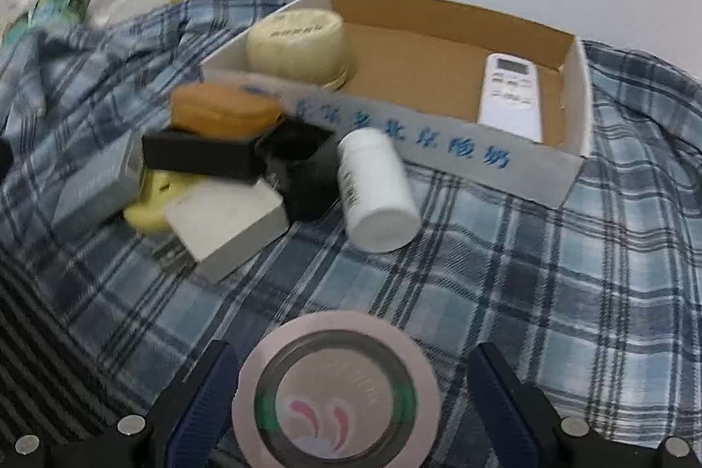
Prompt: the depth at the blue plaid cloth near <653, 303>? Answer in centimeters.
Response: roughly 15.1 cm

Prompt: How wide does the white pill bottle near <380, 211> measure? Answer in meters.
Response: roughly 0.030 m

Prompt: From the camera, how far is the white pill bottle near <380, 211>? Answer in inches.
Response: roughly 6.2 in

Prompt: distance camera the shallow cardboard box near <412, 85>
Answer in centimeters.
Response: roughly 26.7 cm

